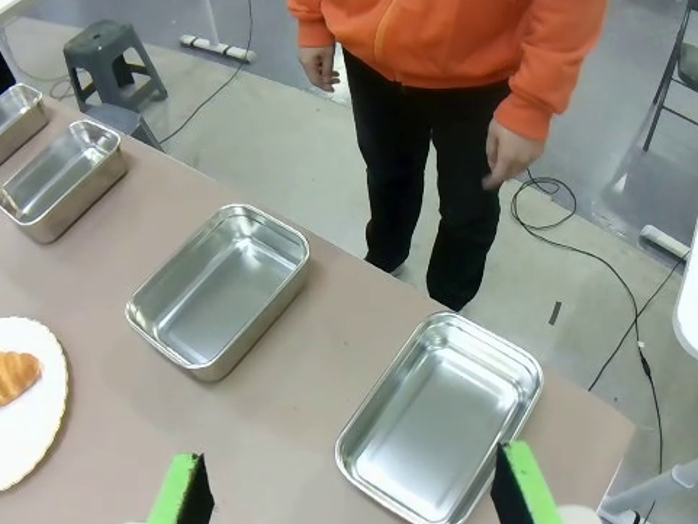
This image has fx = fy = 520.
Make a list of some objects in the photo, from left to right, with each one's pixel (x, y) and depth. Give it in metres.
- gray plastic stool: [99, 50]; 1.836 m
- gray plastic stool: [132, 124]; 1.456 m
- rectangular metal tray: [206, 308]; 0.572 m

